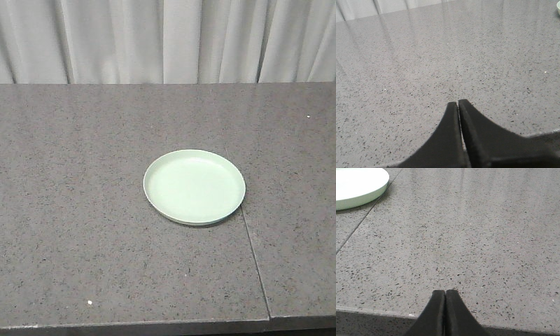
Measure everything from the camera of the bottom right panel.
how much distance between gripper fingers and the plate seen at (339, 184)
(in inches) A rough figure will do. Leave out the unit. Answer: 14
